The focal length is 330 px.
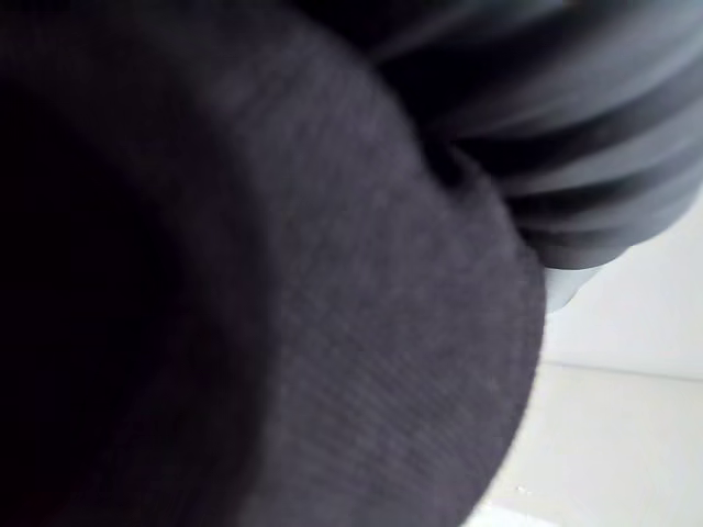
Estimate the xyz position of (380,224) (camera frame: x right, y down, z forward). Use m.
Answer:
(0.003, -0.008, 0.054)

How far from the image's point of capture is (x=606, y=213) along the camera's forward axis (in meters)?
0.07

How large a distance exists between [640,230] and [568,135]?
0.113 feet

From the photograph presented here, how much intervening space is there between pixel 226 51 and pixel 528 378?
9.1cm

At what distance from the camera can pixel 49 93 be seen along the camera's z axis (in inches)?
2.00

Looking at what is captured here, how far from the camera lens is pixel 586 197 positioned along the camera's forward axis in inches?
2.70

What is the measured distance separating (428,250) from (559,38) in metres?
0.04

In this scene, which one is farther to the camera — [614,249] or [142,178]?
[614,249]

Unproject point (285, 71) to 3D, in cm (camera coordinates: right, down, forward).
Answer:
(-1.1, -3.0, 5.0)

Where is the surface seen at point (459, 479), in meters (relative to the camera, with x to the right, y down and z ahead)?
(0.020, 0.042, 0.068)

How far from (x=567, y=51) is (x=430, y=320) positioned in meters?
0.05

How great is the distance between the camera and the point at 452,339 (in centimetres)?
6.4

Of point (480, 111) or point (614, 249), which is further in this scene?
point (614, 249)

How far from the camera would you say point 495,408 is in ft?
0.24

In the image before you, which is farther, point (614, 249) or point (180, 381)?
point (614, 249)

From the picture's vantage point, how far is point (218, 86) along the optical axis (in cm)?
4.8

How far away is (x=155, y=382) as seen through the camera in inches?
2.03

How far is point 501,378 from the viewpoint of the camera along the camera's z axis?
0.07m

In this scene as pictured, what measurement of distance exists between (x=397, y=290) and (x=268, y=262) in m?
0.02

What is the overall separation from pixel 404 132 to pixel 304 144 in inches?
0.72

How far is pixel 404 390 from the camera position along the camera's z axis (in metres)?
0.06
